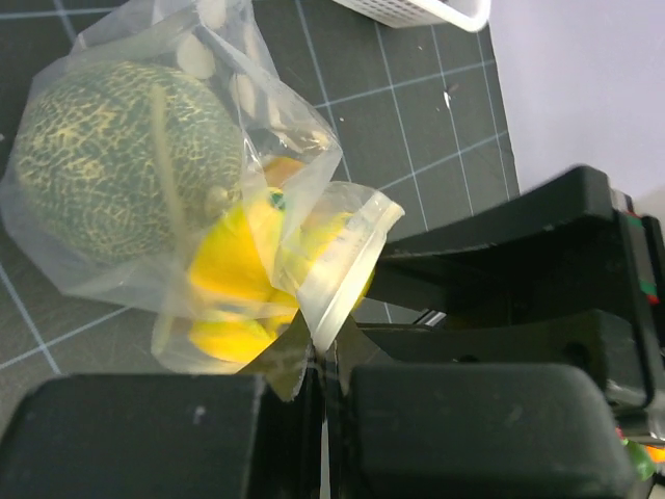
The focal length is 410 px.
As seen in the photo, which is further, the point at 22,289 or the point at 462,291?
the point at 22,289

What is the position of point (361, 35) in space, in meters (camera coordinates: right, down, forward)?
(0.031, -0.244, 0.458)

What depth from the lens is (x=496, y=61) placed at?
0.629m

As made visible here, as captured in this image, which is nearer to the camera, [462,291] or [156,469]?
[156,469]

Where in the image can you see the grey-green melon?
[109, 157]

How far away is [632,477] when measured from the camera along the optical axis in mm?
29

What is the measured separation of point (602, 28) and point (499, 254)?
59.6 centimetres

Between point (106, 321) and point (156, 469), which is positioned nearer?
point (156, 469)

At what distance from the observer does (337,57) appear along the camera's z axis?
1.441 feet

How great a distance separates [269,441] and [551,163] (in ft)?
2.486

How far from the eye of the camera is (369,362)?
0.083 metres

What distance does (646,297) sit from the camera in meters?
0.113

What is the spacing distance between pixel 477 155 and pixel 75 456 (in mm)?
640

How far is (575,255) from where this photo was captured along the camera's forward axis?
13.5cm

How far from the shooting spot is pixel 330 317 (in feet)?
0.365

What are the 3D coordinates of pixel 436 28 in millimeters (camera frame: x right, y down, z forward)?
(137, -296, 537)

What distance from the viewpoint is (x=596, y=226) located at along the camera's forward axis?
126 mm

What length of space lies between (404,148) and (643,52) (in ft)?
1.145
